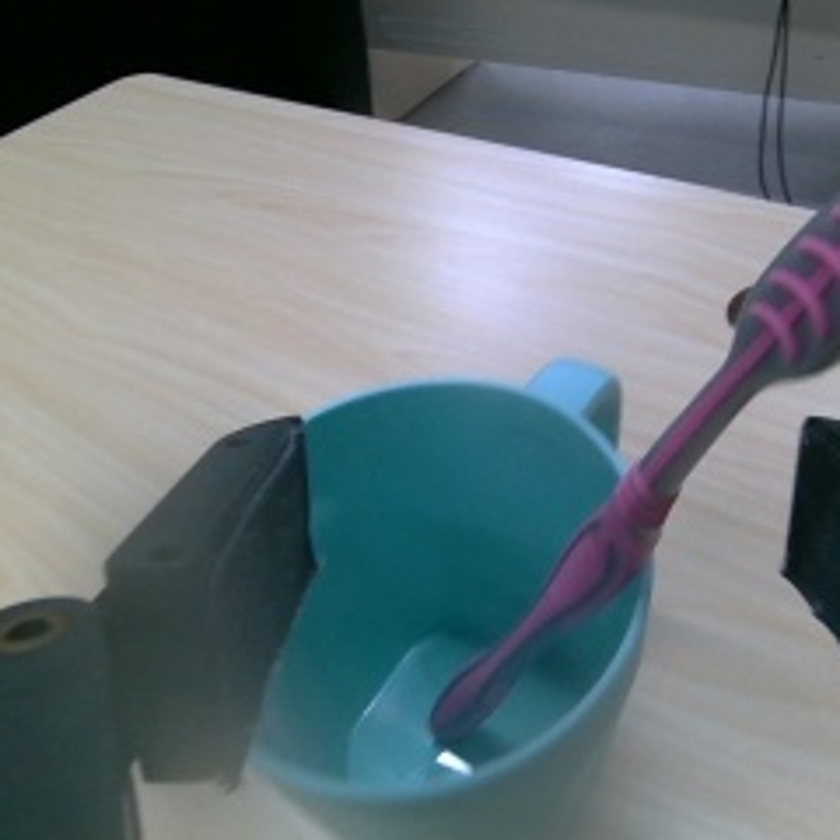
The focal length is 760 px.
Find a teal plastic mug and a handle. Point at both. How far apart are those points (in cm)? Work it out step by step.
Teal plastic mug: at (463, 470), depth ≈ 18.2 cm
Handle: at (572, 383), depth ≈ 17.6 cm
Difference in the image plane ≈ 3.2 cm
Depth difference = 18.2 − 17.6 = 0.6 cm
Straight-line distance = √(difference in the image plane² + depth difference²) = √(3.2² + 0.6²) = 3.3 cm
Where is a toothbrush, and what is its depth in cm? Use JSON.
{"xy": [834, 295], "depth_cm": 11.1}
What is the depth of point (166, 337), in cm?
36.0
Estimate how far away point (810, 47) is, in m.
1.234
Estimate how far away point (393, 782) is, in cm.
20.1
